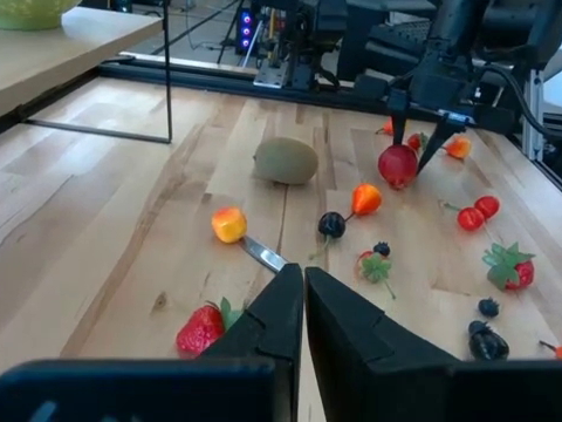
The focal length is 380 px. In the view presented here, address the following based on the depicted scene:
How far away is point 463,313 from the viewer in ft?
1.01

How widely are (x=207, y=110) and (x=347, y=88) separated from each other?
279 millimetres

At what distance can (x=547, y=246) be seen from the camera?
15.78 inches

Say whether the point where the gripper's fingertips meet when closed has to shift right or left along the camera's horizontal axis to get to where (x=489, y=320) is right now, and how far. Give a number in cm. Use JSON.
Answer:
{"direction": "right", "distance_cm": 15.9}

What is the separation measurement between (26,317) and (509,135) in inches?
29.22

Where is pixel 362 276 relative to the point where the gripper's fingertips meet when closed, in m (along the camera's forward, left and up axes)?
(0.218, -0.063, -0.036)

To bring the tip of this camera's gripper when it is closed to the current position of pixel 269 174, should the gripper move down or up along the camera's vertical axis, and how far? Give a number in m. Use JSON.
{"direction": "up", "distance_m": 0.061}

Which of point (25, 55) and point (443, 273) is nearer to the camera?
point (25, 55)

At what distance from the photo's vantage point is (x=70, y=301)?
0.871ft

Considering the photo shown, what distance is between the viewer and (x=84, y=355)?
233 millimetres

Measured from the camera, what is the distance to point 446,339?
0.28m

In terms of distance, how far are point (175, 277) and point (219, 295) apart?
1.60 inches

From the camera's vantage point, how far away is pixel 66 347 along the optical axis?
0.774 ft

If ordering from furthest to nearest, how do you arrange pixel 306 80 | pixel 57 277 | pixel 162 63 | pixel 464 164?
pixel 162 63, pixel 306 80, pixel 464 164, pixel 57 277

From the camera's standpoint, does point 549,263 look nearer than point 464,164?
Yes

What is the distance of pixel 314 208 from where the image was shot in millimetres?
407

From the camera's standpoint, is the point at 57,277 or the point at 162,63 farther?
the point at 162,63

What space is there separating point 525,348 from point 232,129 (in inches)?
16.79

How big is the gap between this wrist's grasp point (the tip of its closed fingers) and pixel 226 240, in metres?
0.23

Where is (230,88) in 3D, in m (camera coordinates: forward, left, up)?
(0.675, 0.092, 0.218)

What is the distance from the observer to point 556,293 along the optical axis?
341mm

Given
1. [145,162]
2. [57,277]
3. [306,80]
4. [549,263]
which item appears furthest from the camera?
[306,80]

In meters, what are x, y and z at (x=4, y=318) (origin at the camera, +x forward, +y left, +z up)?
(0.247, 0.188, -0.072)

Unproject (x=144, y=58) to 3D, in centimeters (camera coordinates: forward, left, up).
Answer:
(72.8, 26.6, 29.7)

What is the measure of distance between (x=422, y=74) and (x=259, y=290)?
0.31 m

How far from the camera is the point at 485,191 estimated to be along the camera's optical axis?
19.20 inches

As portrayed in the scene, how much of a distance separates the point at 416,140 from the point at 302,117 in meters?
0.18
